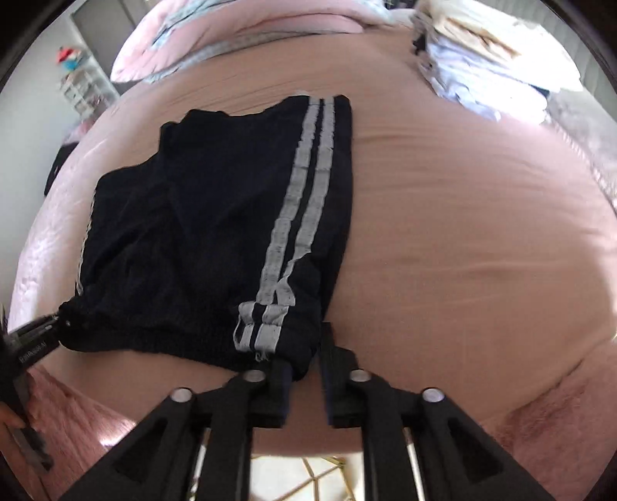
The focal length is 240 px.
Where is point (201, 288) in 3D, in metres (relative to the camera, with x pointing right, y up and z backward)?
(-0.072, -0.014, -0.148)

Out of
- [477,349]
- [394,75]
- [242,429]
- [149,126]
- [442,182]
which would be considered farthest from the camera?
[149,126]

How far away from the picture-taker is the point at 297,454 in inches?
4.67

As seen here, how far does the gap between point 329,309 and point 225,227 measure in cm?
9.3

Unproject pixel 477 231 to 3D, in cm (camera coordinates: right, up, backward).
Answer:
(12.5, 2.6, -14.4)

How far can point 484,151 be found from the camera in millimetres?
170

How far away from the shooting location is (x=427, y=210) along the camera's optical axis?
0.520ft

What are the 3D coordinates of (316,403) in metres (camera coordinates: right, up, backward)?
(0.004, -0.082, -0.127)

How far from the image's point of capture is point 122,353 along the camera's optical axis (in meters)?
0.146

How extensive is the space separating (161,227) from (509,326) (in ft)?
0.913

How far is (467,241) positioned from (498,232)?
0.034 metres

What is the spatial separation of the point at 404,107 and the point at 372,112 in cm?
4.2

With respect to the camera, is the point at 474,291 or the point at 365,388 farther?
the point at 474,291

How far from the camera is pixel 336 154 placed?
176 mm

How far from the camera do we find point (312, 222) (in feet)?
0.503

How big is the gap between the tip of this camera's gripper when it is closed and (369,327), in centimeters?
3.7

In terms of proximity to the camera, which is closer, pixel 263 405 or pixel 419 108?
pixel 263 405

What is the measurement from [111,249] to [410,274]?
0.837 feet

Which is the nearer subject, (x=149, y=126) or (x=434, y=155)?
(x=434, y=155)

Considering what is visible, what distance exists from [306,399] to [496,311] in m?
0.138

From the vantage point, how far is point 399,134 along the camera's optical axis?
0.195 metres

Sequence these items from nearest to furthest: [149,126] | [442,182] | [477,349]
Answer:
1. [477,349]
2. [442,182]
3. [149,126]

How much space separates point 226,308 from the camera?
141 millimetres

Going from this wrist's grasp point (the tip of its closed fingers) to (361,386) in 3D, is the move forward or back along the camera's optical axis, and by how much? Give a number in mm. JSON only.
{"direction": "back", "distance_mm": 60}

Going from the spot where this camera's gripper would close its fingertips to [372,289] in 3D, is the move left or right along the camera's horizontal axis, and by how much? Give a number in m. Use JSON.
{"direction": "right", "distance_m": 0.039}

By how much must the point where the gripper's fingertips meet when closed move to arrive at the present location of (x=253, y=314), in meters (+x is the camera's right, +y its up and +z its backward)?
(-0.029, 0.013, 0.013)

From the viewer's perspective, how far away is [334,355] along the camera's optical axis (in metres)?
0.090
